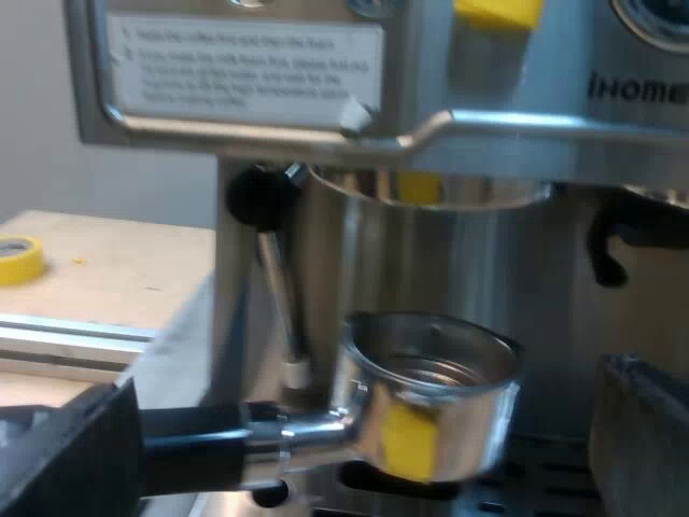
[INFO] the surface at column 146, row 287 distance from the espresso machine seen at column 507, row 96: 18.5 inches
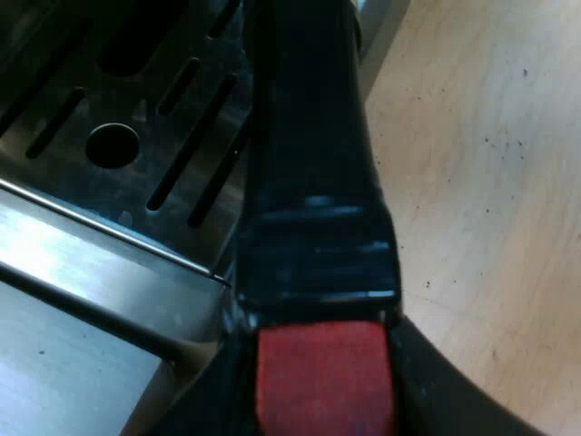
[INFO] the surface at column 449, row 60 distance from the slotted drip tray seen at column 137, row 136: 7.4 inches
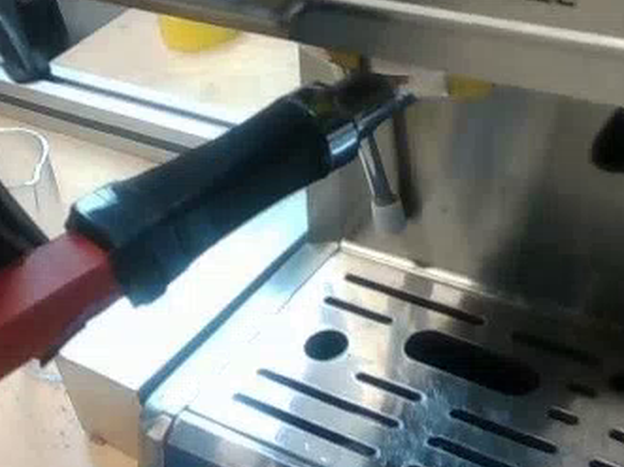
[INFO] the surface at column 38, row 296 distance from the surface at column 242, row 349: 7.1 inches
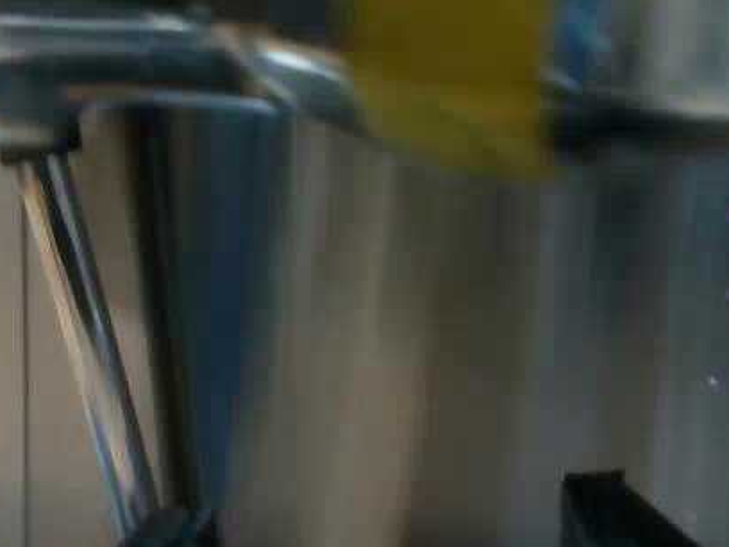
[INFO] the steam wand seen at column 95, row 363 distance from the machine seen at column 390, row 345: 1.9 inches
